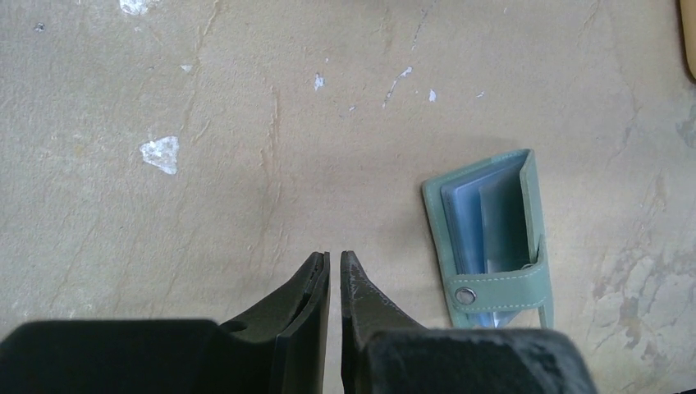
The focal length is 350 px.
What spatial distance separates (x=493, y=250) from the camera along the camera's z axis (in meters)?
0.20

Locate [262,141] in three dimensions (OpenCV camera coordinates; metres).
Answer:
(-0.046, -0.030, 0.178)

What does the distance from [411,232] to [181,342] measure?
7.49 inches

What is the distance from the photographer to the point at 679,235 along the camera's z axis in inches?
12.55

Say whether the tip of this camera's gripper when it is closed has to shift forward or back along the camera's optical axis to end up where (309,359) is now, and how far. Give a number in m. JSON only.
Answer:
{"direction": "back", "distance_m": 0.065}

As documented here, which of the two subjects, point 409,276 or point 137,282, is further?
point 409,276

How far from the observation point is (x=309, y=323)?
81 mm

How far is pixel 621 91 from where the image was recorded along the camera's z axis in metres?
0.28

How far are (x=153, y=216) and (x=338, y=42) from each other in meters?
0.13

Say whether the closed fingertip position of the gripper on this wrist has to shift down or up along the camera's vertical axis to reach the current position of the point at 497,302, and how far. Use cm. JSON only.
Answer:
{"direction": "down", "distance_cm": 2.4}

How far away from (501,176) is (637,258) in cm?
19.6

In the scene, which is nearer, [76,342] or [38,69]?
[76,342]

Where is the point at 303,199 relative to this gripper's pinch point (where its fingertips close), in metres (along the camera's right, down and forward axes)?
(-0.019, -0.026, 0.040)

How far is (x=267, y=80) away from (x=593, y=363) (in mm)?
331

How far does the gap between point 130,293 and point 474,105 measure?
21.8 centimetres

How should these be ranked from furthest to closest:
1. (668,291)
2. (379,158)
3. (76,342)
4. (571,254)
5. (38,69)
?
(668,291) → (571,254) → (379,158) → (38,69) → (76,342)

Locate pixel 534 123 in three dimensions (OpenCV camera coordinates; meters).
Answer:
(0.127, -0.054, 0.245)

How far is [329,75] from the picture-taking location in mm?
189

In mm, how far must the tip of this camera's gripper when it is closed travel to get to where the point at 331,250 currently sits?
49

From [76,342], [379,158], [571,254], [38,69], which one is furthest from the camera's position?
[571,254]

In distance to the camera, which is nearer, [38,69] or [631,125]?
[38,69]

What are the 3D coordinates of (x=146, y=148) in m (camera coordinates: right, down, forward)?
(-0.094, -0.023, 0.160)

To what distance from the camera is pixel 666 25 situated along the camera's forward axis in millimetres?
290

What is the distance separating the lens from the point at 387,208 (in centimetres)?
20.8

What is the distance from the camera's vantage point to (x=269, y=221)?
0.600 feet

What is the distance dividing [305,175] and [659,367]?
1.235 ft

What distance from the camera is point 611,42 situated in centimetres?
26.8
